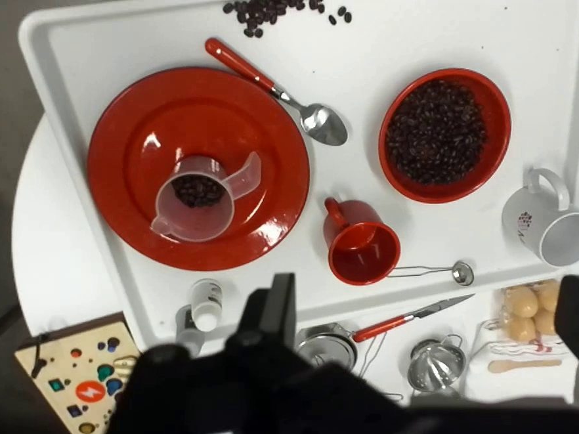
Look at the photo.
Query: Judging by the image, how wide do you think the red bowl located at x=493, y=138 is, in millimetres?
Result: Approximately 163 mm.
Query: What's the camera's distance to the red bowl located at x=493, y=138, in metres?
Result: I'd estimate 0.599 m.
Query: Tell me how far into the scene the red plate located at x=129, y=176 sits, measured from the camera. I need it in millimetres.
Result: Estimated at 577 mm.
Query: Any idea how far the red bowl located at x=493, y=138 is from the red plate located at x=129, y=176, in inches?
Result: It's about 17.6 in.
